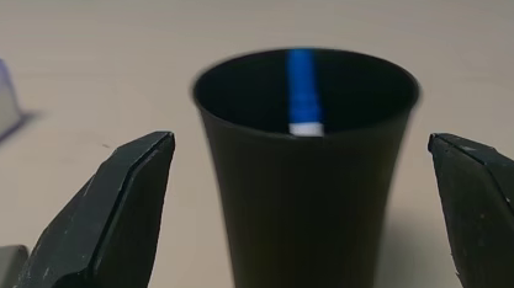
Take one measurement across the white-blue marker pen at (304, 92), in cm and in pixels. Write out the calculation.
Physical span ≈ 1.3 cm
Edge pixels: (288, 93), (318, 92)
Span in the image = √((318 - 288)² + (93 - 92)²) = 30 px
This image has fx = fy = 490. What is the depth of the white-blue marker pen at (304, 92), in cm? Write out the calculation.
Distance from the camera = focal length · physical span / span in the image = 490 · 1.3 / 30 = 21.2 cm
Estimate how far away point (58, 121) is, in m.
0.425
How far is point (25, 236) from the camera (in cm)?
28.2
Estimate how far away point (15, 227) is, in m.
0.291
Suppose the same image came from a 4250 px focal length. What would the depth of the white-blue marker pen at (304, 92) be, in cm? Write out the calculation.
Distance from the camera = focal length · physical span / span in the image = 4250 · 1.3 / 30 = 184.2 cm
